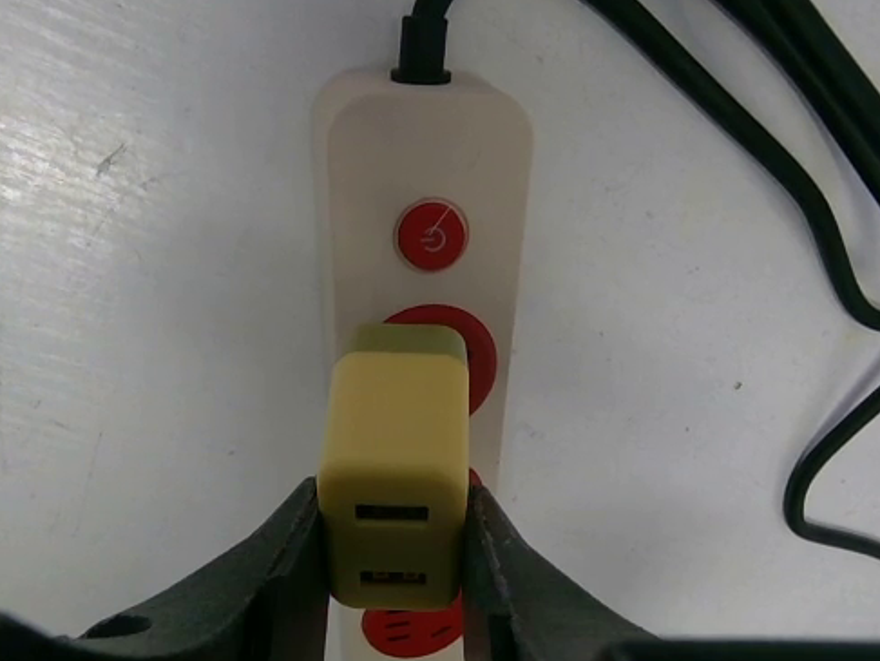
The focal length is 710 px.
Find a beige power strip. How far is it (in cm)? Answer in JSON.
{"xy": [422, 165], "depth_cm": 15.3}
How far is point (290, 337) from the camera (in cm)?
19.8
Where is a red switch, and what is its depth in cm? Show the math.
Pixel: (430, 229)
Edge pixels: (395, 235), (468, 235)
Span in the image = 468 − 395 = 73 px
True span ≈ 1.7 cm
Distance = focal length × true span / span in the image = 710 × 1.7 / 73 = 16.5 cm
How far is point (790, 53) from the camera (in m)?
0.181
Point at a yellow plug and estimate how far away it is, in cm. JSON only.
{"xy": [393, 471], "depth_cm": 12.8}
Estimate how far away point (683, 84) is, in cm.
18.3
